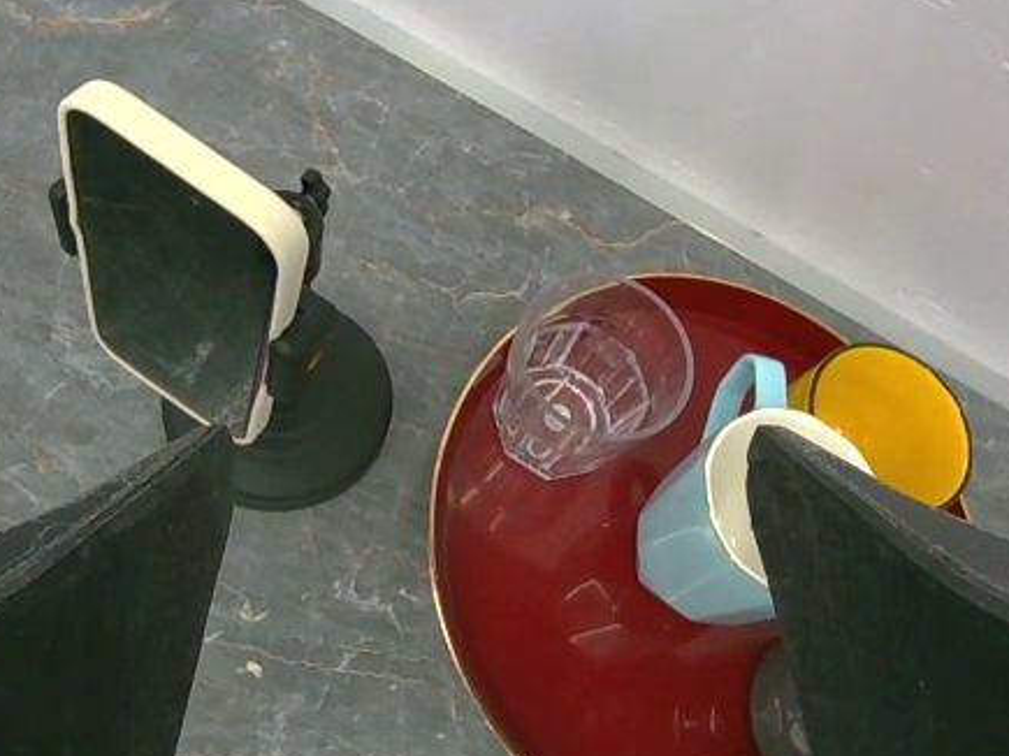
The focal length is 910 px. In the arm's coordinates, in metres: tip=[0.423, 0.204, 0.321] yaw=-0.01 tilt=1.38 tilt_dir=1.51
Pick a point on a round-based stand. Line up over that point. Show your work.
Round-based stand: at (323, 439)
Going straight down, the gripper lands at: (335, 695)
Gap right in the image ~ -0.016 m
Gap up in the image ~ 0.113 m
Image right, in the arm's axes = (cos(yaw), sin(yaw)) = (cos(-0.01), sin(-0.01)) = (1.000, -0.010)
Image up, in the arm's axes = (-sin(yaw), cos(yaw)) = (0.010, 1.000)
Move = gap right * image right + gap up * image up = -0.016 * (1.000, -0.010) + 0.113 * (0.010, 1.000) = (-0.015, 0.113) m
New position = tip + move = (0.423, 0.204) + (-0.015, 0.113) = (0.408, 0.317) m
Distance to move = sqrt((-0.015)**2 + 0.113**2) = 0.114 m
Already lined up (within 0.02 m)? 0.114 >= 0.02, so no
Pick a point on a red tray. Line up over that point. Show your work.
Red tray: at (615, 696)
Going straight down, the gripper lands at: (335, 695)
Gap right in the image ~ 0.132 m
Gap up in the image ~ 0.001 m
Image right, in the arm's axes = (cos(yaw), sin(yaw)) = (cos(-0.01), sin(-0.01)) = (1.000, -0.010)
Image up, in the arm's axes = (-sin(yaw), cos(yaw)) = (0.010, 1.000)
Move = gap right * image right + gap up * image up = 0.132 * (1.000, -0.010) + 0.001 * (0.010, 1.000) = (0.132, 0.000) m
New position = tip + move = (0.423, 0.204) + (0.132, 0.000) = (0.555, 0.204) m
Distance to move = sqrt(0.132**2 + 0.000**2) = 0.132 m
Already lined up (within 0.02 m)? 0.132 >= 0.02, so no
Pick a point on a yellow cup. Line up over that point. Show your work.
Yellow cup: at (873, 393)
Going straight down, the gripper lands at: (335, 695)
Gap right in the image ~ 0.257 m
Gap up in the image ~ 0.142 m
Image right, in the arm's axes = (cos(yaw), sin(yaw)) = (cos(-0.01), sin(-0.01)) = (1.000, -0.010)
Image up, in the arm's axes = (-sin(yaw), cos(yaw)) = (0.010, 1.000)
Move = gap right * image right + gap up * image up = 0.257 * (1.000, -0.010) + 0.142 * (0.010, 1.000) = (0.258, 0.139) m
New position = tip + move = (0.423, 0.204) + (0.258, 0.139) = (0.681, 0.343) m
Distance to move = sqrt(0.258**2 + 0.139**2) = 0.293 m
Already lined up (within 0.02 m)? 0.293 >= 0.02, so no
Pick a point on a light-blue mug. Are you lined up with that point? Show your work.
Light-blue mug: at (699, 557)
Going straight down, the gripper lands at: (335, 695)
Gap right in the image ~ 0.140 m
Gap up in the image ~ 0.045 m
Image right, in the arm's axes = (cos(yaw), sin(yaw)) = (cos(-0.01), sin(-0.01)) = (1.000, -0.010)
Image up, in the arm's axes = (-sin(yaw), cos(yaw)) = (0.010, 1.000)
Move = gap right * image right + gap up * image up = 0.140 * (1.000, -0.010) + 0.045 * (0.010, 1.000) = (0.140, 0.044) m
New position = tip + move = (0.423, 0.204) + (0.140, 0.044) = (0.563, 0.248) m
Distance to move = sqrt(0.140**2 + 0.044**2) = 0.147 m
Lined up (within 0.02 m)? 0.147 >= 0.02, so no
